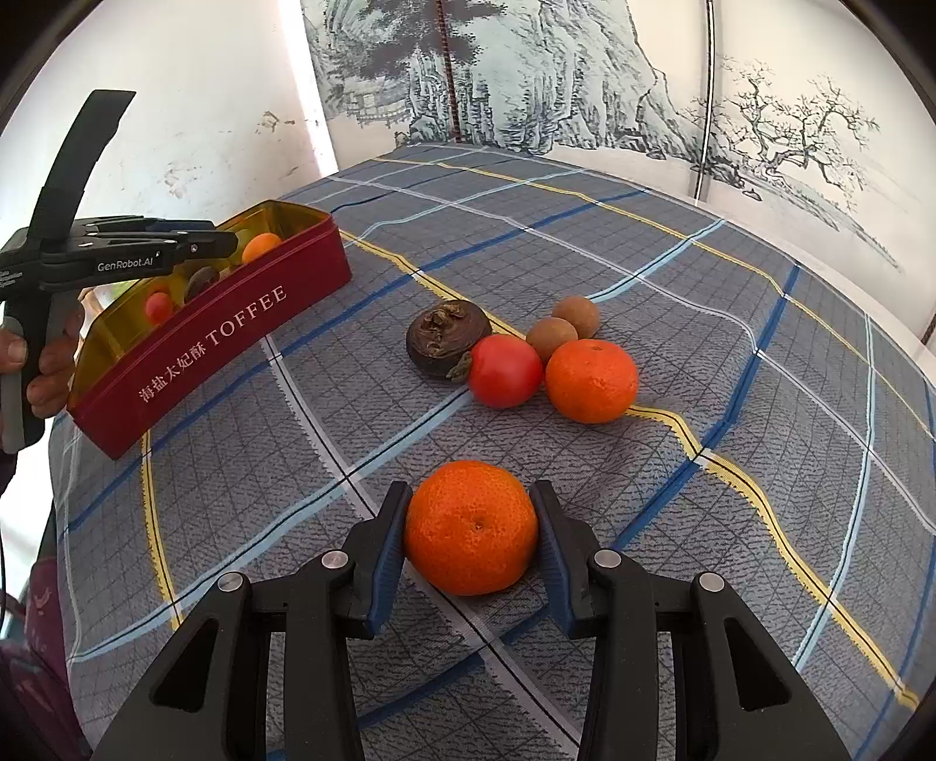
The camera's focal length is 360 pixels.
From the viewpoint of this photo, the red fruit near 505,376 is fourteen centimetres away.
From the viewpoint of this photo, the larger orange fruit near 469,537 is nine centimetres away.
The width across the red fruit near 505,376 works out to three centimetres.
